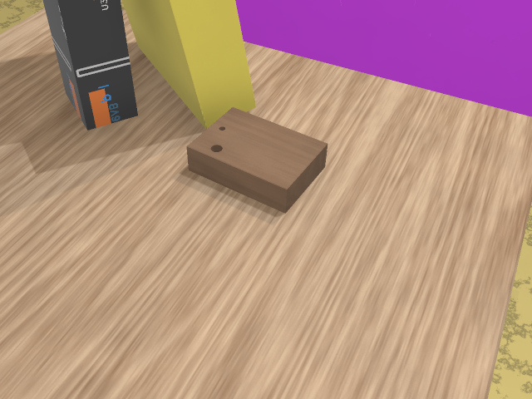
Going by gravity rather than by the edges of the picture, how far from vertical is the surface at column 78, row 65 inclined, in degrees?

0 deg

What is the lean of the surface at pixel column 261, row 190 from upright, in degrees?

0 deg

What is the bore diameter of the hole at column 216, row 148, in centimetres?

0.9 centimetres

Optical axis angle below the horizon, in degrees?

44 deg

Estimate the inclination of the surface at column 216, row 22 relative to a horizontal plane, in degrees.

90 deg

